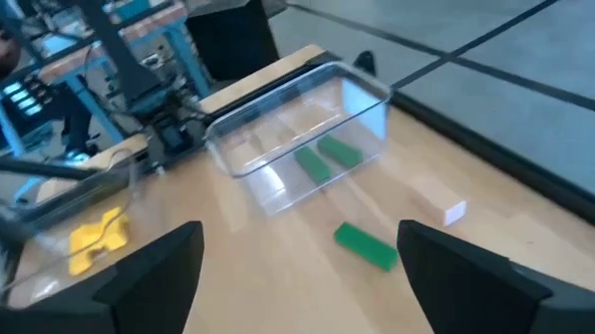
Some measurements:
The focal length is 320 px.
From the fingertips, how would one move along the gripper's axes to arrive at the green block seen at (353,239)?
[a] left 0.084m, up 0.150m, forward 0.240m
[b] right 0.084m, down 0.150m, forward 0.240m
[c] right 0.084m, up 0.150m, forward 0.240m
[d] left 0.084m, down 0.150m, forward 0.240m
b
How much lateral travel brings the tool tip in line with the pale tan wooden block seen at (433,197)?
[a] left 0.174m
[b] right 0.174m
b
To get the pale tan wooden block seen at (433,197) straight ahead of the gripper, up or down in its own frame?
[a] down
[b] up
a
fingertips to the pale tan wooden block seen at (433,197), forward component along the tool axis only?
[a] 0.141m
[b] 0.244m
b
